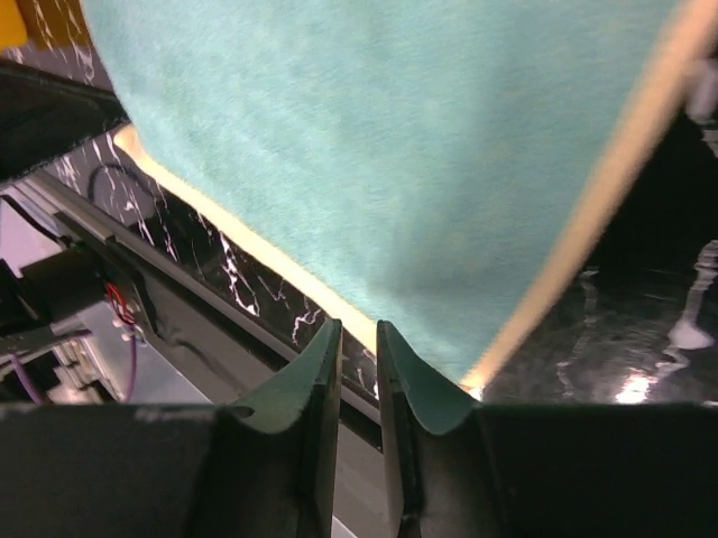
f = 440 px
(1) Report the depth value at the spot at <228, 181>. I need it in metres. Tell me briefly.
Solution: Close to 0.217 metres.
(2) Tell me the depth offset from the spot at <429, 378> to the spot at <189, 308>. I need it in metres. Tell me briefly.
Solution: I'd say 0.249 metres.
(3) From where this photo was taken, how far away is the spot at <662, 284>, in metres? Tell me briefly.
Solution: That's 0.104 metres.
(4) Does the spot at <343, 288> fall at a range of less than 0.12 metres from the camera? (yes/no)
Solution: no
